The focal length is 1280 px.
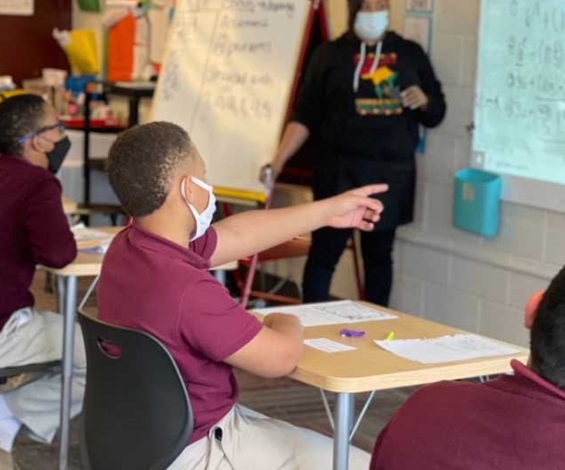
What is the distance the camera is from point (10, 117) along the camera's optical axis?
3610 mm

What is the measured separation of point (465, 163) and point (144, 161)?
2.79 metres

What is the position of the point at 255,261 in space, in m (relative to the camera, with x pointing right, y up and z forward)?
(-0.11, -0.11, 5.22)

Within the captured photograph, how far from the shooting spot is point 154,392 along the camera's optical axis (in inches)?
92.8

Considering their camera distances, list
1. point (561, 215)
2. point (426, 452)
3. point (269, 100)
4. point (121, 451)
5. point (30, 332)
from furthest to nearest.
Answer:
1. point (269, 100)
2. point (561, 215)
3. point (30, 332)
4. point (121, 451)
5. point (426, 452)

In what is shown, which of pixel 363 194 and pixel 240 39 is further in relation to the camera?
pixel 240 39

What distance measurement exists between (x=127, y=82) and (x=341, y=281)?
6.35 feet

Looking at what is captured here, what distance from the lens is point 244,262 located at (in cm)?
607

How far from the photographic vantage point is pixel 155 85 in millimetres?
6891

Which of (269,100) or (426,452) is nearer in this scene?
(426,452)

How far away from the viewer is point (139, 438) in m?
2.41

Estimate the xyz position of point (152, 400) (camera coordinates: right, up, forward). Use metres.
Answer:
(-0.24, -0.31, 2.36)

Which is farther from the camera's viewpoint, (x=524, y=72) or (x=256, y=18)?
(x=256, y=18)

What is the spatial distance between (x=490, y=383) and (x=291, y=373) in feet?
2.85

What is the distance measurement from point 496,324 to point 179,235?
2.71 metres

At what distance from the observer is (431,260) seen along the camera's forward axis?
5.34 meters

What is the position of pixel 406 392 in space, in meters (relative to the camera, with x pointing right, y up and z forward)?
(0.48, -0.61, 4.95)

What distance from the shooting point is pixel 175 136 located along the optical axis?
8.39 ft

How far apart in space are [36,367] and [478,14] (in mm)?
2372

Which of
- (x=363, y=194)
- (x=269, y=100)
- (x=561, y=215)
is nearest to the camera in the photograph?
(x=363, y=194)

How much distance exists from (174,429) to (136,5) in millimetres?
5463

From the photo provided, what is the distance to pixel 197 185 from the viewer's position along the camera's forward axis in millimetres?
2541

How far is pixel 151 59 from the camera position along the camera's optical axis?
7.42 meters
